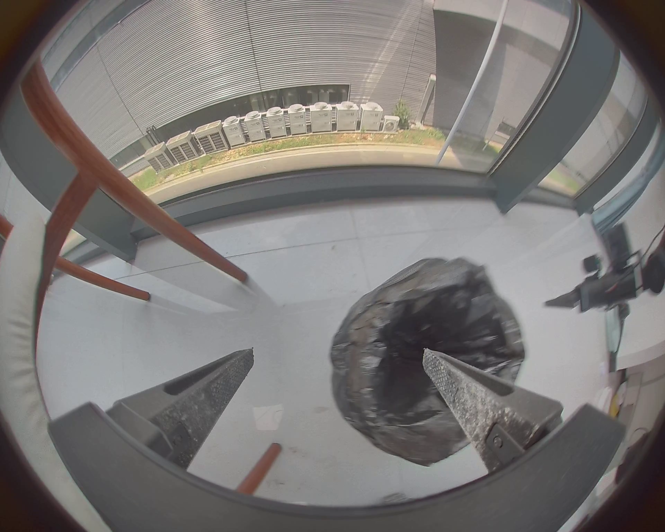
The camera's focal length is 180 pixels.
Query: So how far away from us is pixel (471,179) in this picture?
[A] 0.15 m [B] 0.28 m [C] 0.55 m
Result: [C]
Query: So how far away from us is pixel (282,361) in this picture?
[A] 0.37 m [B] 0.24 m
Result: [A]
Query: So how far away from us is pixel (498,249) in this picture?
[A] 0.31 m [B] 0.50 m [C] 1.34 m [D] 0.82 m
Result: [B]
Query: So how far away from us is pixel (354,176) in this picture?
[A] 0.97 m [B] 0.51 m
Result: [B]
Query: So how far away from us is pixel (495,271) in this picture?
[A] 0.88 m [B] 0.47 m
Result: [B]
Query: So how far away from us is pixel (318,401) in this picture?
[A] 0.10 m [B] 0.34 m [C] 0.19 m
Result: [B]
